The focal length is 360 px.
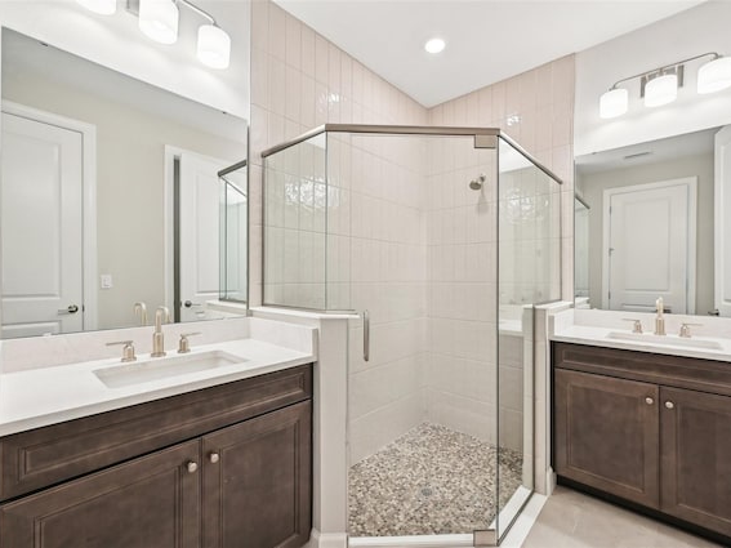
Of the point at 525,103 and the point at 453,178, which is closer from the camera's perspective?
the point at 453,178

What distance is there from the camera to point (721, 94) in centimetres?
197

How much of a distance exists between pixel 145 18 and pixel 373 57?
1.45m

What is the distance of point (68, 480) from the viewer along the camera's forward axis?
3.15 ft

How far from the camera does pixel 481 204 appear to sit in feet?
5.99

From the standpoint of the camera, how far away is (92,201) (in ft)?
4.79

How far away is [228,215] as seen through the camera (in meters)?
1.88

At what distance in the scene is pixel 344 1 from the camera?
80.2 inches

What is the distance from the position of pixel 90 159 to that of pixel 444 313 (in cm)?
172

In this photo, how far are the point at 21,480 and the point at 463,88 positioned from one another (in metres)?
3.27

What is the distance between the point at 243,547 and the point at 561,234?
8.12ft

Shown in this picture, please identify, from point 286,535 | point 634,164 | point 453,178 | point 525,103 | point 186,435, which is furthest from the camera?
point 525,103

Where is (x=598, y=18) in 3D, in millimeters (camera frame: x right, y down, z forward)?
(1381, -1510, 2136)

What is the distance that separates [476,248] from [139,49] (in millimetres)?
1798

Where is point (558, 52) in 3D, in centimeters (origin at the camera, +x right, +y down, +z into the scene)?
(131, -150, 244)

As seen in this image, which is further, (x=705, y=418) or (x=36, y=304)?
(x=705, y=418)

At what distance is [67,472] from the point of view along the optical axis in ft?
3.15

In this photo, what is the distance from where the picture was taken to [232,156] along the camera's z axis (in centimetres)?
189

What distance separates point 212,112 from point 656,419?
8.72 ft

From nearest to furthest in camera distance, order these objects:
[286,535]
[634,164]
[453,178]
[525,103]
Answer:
1. [286,535]
2. [453,178]
3. [634,164]
4. [525,103]

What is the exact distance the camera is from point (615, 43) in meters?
2.31

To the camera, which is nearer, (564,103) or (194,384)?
(194,384)

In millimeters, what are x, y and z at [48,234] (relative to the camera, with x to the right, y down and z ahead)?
(-1189, -149, 1363)
